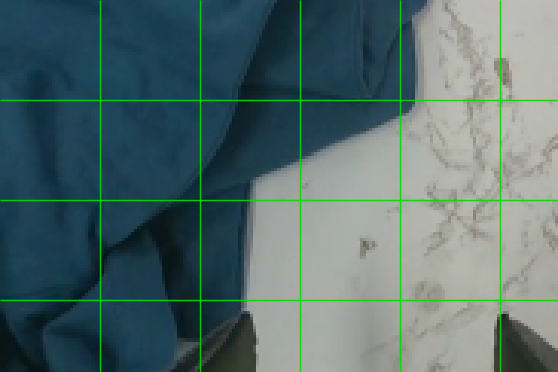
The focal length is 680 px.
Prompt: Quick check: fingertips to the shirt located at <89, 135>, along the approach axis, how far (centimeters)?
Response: 10.1 cm

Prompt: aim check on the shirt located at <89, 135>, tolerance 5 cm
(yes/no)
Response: No

